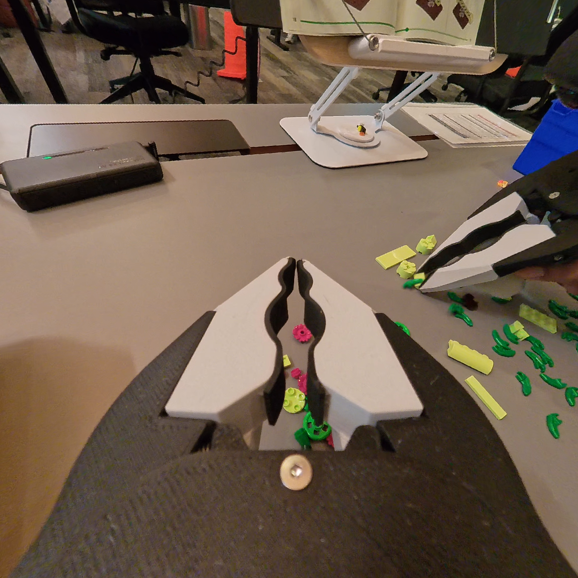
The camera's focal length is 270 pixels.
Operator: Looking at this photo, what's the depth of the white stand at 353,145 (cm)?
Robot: 43 centimetres
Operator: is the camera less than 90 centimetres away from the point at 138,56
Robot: no
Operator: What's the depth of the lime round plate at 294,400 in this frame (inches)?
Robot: 7 inches
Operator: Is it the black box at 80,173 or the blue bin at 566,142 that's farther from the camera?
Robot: the blue bin
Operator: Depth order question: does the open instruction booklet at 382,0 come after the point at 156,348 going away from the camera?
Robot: yes
